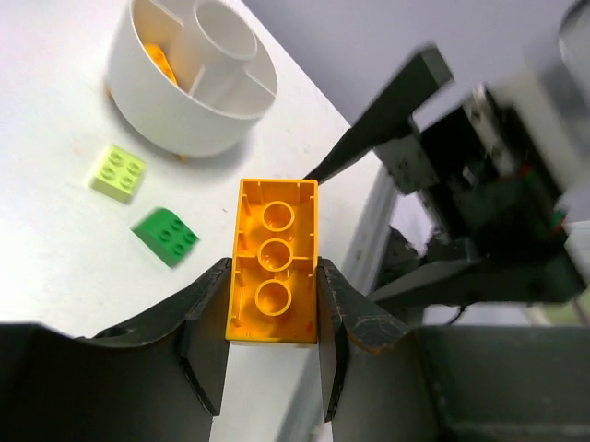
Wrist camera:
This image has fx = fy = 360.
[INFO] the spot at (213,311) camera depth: 10.0 cm
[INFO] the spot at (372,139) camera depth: 19.3 cm
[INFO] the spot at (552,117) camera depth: 14.9 cm
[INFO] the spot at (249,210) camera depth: 15.6 cm
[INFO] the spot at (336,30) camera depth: 59.2 cm
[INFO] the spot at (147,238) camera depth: 31.2 cm
